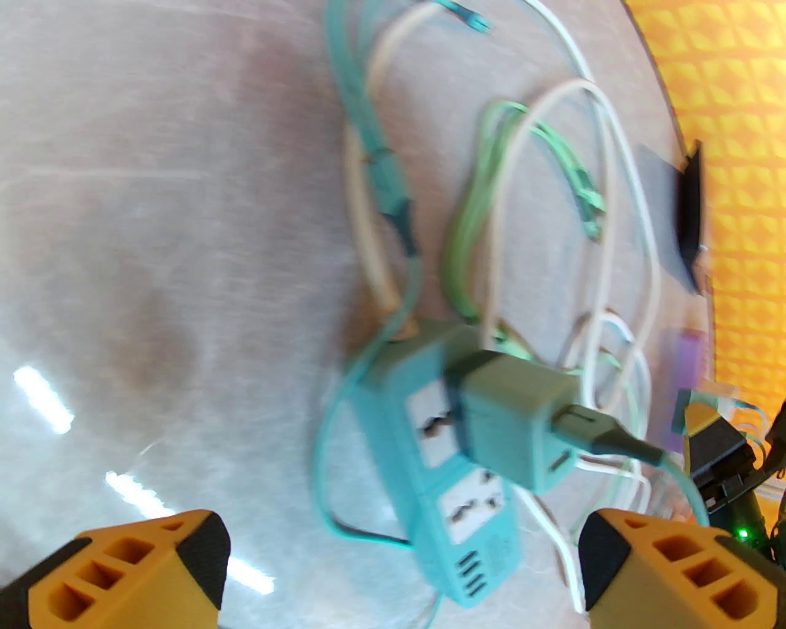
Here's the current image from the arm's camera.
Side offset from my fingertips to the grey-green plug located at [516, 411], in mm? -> right 45 millimetres
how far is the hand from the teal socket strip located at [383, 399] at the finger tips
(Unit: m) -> 0.054 metres
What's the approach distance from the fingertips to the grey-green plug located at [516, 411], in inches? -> 1.4 inches
